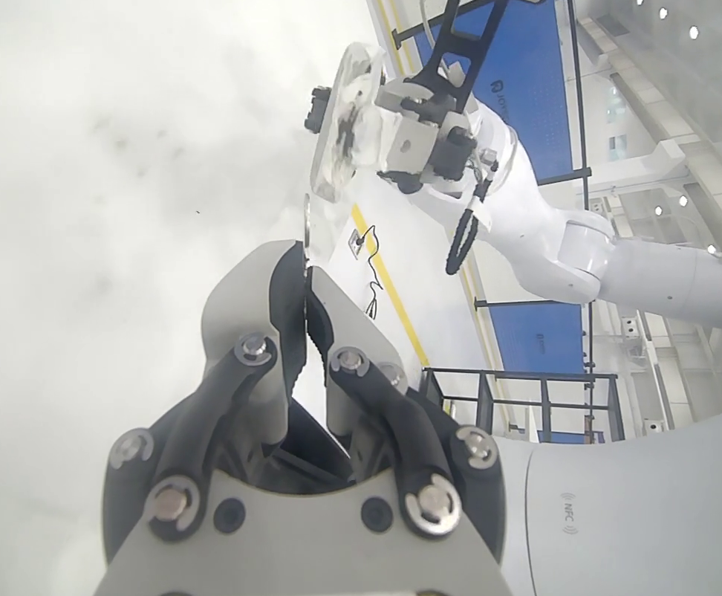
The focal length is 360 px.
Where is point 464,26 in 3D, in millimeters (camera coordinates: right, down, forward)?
(738, -1897, 2399)

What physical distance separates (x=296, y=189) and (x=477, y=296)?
4.121 m

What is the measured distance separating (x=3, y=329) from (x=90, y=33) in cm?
15.4

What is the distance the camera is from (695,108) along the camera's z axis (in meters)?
4.656

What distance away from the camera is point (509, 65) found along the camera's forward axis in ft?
8.199

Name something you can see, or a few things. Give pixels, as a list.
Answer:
- key (307,223)
- transparent lock (339,125)

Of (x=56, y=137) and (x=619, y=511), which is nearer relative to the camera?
(x=56, y=137)

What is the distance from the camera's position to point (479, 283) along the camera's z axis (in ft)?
13.515

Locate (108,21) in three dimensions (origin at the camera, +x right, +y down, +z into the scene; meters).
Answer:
(-0.136, -0.151, 0.160)

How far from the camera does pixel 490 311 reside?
4195mm

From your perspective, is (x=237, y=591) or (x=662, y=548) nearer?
(x=237, y=591)

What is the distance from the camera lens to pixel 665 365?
517.3 cm

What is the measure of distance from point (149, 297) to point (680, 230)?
6.460 m

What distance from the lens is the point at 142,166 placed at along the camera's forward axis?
0.181 m

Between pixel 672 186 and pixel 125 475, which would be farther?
pixel 672 186

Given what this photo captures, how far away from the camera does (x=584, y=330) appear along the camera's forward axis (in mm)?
4345

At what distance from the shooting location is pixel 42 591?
0.445 ft

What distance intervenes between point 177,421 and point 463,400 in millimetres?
3024
